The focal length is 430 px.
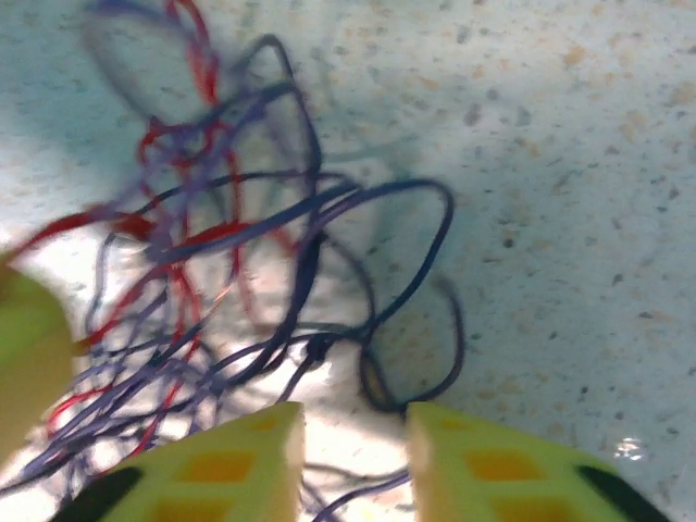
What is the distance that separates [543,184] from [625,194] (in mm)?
15

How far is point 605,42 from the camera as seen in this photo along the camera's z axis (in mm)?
79

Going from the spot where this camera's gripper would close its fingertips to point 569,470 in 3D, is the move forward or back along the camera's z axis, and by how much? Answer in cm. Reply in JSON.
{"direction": "back", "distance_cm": 3.1}

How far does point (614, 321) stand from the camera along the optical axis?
8.6cm

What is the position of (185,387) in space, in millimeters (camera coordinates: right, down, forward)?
(-48, 36, 124)

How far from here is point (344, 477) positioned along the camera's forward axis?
0.112 metres

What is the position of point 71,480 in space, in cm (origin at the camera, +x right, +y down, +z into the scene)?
(-9.8, 7.5, 14.8)

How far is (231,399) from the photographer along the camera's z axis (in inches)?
4.71

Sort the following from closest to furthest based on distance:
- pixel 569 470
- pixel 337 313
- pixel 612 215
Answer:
pixel 569 470
pixel 612 215
pixel 337 313

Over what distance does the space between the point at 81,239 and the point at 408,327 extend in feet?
0.333

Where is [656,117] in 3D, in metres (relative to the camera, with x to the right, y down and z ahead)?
(0.057, -0.027, 0.078)

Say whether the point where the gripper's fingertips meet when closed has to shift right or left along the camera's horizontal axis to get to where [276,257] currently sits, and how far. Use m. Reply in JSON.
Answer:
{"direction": "left", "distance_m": 0.020}

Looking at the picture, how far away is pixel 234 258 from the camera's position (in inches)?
4.40

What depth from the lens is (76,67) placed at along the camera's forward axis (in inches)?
4.63

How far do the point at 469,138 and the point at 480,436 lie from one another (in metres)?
0.058

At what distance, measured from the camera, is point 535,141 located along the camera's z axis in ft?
0.279

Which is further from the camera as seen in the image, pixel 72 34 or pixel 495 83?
pixel 72 34

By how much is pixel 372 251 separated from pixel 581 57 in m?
0.057

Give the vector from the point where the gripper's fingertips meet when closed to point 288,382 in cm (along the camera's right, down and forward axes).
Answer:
(-1.8, -0.4, 2.0)

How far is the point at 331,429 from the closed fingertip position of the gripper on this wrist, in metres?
0.021

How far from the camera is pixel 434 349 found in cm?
9.9

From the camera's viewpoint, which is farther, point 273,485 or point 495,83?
point 495,83

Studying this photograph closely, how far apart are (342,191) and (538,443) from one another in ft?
0.211

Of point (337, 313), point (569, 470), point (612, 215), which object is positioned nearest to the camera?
point (569, 470)

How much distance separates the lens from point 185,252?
116 millimetres

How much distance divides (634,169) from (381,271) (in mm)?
55

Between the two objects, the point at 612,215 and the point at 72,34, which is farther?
the point at 72,34
